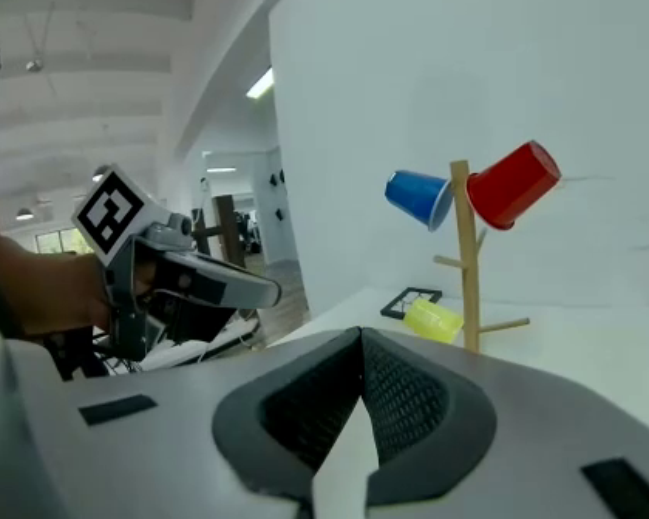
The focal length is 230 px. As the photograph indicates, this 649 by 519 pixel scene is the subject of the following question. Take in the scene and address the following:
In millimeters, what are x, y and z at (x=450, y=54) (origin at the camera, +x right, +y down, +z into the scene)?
(294, -495, 379)

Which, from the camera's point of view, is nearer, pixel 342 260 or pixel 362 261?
pixel 362 261

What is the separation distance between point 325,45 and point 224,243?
69.27 inches

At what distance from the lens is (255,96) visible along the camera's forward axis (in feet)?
10.23

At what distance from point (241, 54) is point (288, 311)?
246.9 cm

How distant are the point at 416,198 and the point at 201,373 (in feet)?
0.86

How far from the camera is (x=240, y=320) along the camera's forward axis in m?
2.28

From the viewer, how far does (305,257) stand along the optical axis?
1.07 m

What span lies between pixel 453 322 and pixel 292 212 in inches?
34.51

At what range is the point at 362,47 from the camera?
54.5 centimetres

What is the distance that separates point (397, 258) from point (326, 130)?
51.9cm

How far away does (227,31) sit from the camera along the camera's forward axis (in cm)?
108.9

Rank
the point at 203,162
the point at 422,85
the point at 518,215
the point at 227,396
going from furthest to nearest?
the point at 203,162 → the point at 422,85 → the point at 518,215 → the point at 227,396

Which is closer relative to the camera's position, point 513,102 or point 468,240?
point 468,240

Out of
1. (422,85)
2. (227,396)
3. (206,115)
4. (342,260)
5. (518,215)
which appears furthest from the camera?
(206,115)

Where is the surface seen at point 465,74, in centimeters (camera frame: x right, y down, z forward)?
(32.2, -42.8, 37.5)

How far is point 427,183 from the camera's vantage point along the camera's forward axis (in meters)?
0.25

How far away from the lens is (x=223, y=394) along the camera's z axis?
6.6 cm

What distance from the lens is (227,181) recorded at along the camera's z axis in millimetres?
4489

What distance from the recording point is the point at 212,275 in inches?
7.30

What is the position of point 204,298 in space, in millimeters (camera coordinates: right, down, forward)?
(-99, 34, 190)

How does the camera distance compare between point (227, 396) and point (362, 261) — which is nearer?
point (227, 396)

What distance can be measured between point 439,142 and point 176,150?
3603 millimetres
